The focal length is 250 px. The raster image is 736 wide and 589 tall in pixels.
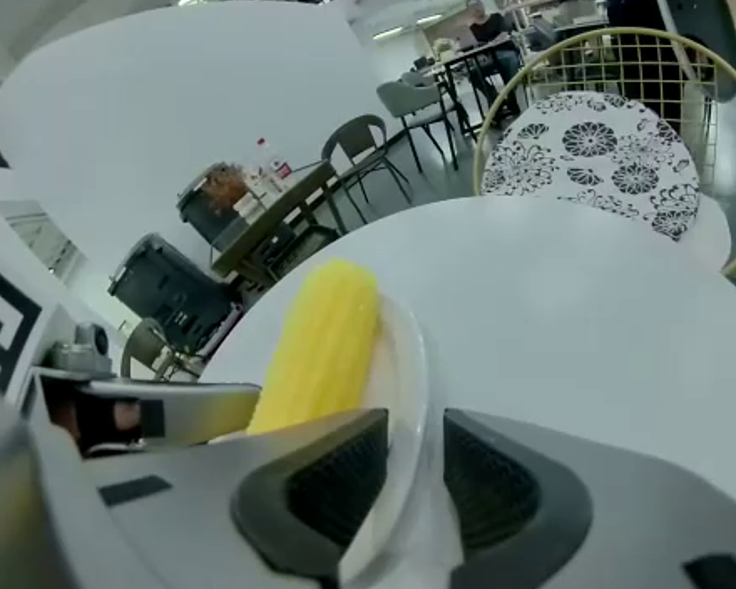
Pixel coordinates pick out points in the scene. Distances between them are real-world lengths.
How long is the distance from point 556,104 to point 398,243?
498mm

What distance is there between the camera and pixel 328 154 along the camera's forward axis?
1.87 metres

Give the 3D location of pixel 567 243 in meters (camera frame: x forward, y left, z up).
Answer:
(0.124, -0.122, 0.032)

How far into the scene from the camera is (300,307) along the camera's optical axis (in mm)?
146

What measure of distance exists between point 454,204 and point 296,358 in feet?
0.60

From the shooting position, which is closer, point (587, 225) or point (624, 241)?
point (624, 241)

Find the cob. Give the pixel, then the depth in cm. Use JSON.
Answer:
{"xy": [313, 347], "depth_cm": 13.7}

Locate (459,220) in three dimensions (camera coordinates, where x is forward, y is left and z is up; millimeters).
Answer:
(200, -76, 64)

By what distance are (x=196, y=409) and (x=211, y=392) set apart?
1.4 cm

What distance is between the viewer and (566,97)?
0.33 metres

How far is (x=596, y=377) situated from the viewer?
0.08 meters

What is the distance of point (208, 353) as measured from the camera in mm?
2089

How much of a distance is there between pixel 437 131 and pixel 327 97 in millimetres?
1257

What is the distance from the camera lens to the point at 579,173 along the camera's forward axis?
1.109 ft

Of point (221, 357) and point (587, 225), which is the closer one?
point (587, 225)

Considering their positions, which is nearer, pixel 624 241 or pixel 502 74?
pixel 624 241

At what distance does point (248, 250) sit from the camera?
3.119 feet

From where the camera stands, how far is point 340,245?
301 mm
